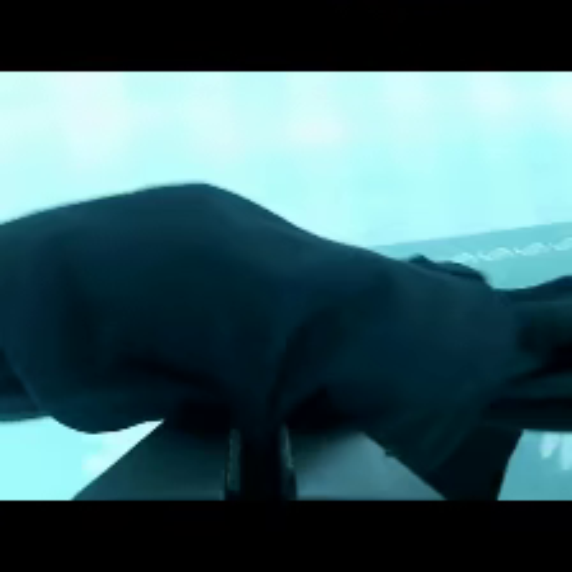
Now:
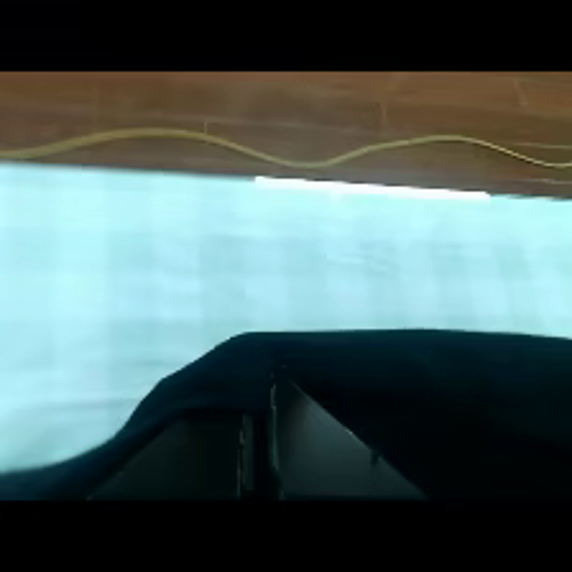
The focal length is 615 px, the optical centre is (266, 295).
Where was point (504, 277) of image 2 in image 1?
out of view
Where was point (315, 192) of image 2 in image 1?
out of view
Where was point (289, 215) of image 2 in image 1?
out of view
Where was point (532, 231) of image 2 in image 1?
out of view
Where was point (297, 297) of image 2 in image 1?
out of view
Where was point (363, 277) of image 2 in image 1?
out of view
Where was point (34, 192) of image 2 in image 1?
out of view
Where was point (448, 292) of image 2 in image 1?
out of view
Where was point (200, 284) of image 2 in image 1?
out of view
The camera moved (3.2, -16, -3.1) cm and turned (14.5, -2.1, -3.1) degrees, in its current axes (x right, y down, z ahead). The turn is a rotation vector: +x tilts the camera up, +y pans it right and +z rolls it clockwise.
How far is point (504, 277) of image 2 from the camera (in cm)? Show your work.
Same point in image 1: out of view, so can't triangulate
Depth by eye ≈ 59.5 cm
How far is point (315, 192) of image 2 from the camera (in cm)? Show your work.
Same point in image 1: out of view, so can't triangulate
Depth by eye ≈ 57.6 cm
